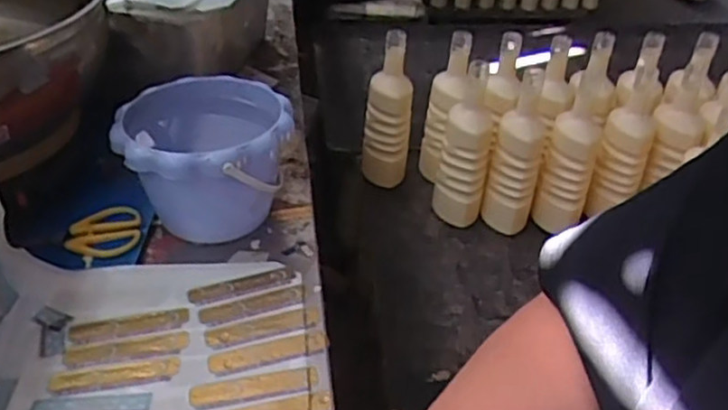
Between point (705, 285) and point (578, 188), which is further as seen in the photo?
point (578, 188)

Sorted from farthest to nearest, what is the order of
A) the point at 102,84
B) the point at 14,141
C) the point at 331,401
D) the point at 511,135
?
the point at 511,135
the point at 102,84
the point at 14,141
the point at 331,401

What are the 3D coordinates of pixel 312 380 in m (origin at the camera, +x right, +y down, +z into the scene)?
(-0.038, 0.131, 0.510)

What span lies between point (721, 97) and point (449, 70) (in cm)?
42.0

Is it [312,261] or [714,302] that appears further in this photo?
[312,261]

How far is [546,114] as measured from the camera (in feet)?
3.66

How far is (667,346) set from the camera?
11.59 inches

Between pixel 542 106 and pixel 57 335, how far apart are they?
801mm

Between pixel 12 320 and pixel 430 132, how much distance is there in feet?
2.52

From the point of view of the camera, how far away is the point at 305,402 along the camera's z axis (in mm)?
495

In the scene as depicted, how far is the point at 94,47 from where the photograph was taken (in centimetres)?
59.7

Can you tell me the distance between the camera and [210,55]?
80.2 centimetres

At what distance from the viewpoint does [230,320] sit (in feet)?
1.83

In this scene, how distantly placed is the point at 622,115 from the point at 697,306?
83.2 cm

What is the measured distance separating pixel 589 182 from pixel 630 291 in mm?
758

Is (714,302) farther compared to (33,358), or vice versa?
(33,358)

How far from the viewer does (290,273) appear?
609mm

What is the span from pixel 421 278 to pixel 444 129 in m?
0.26

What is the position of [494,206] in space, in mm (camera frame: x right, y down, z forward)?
(204, 2, 1070)

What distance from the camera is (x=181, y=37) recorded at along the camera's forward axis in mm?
745

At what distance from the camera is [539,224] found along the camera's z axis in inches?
43.01

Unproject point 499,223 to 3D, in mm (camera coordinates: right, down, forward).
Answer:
(216, 29, 1087)

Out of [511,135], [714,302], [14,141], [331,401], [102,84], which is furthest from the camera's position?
[511,135]
